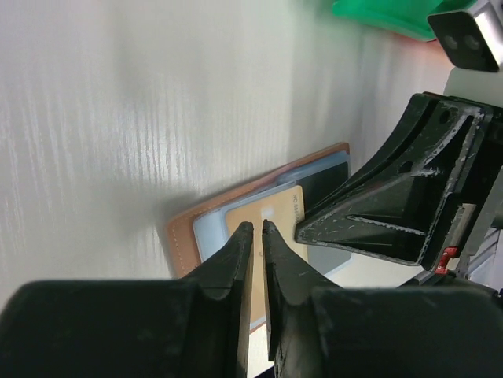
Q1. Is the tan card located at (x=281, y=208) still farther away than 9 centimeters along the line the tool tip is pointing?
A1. No

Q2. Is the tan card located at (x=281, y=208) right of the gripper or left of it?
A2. Right

